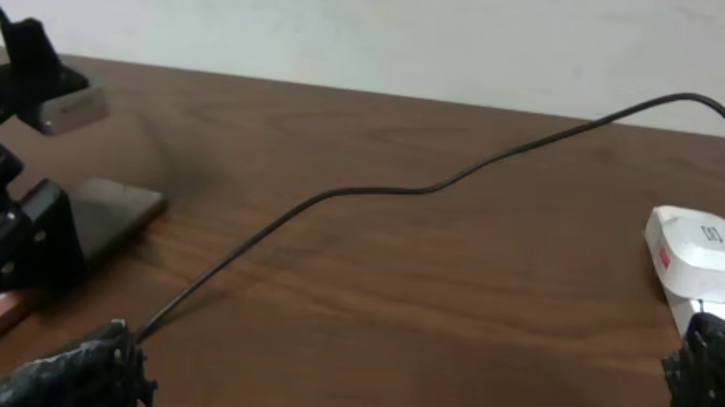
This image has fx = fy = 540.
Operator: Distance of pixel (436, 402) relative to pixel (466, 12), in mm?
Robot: Around 407 millimetres, point to point.
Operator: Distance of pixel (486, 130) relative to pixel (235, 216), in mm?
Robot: Around 266 millimetres, point to point.
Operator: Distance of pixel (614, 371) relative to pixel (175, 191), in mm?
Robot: Around 344 millimetres, point to point.
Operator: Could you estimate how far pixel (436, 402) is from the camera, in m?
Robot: Maybe 0.284 metres.
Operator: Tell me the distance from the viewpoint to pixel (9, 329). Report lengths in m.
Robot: The depth is 0.329 metres.
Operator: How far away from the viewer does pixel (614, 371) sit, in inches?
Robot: Looks like 11.7 inches.
